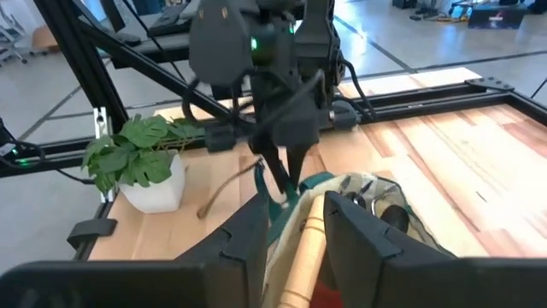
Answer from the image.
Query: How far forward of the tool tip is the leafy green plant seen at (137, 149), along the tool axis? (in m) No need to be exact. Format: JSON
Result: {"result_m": 0.21}
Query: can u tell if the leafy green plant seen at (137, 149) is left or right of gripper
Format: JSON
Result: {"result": "left"}
